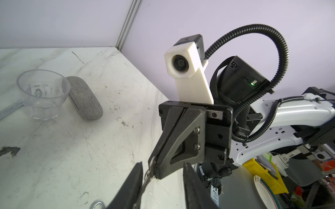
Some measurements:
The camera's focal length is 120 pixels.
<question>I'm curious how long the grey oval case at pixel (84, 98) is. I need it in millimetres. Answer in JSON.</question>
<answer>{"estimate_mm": 159}</answer>
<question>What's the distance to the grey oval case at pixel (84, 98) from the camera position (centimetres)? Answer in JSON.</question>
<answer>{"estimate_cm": 35.0}</answer>
